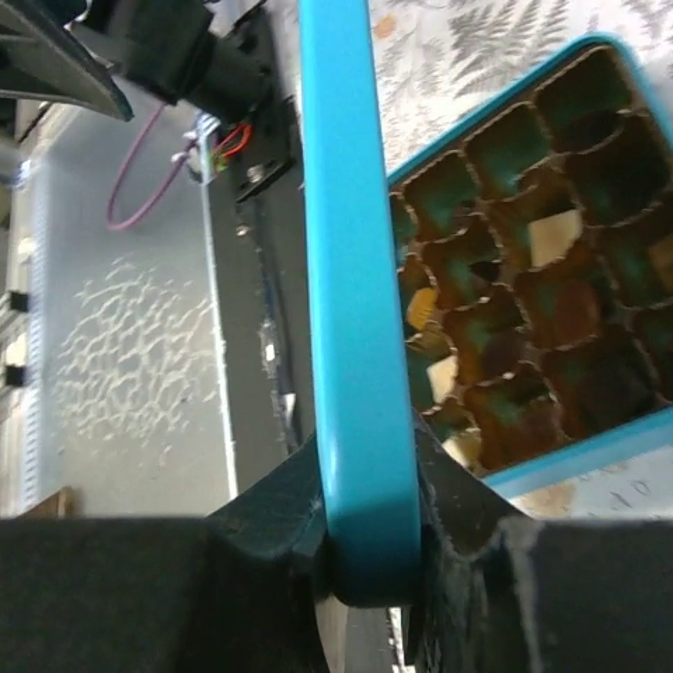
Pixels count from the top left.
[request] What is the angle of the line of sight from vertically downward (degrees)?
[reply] 45
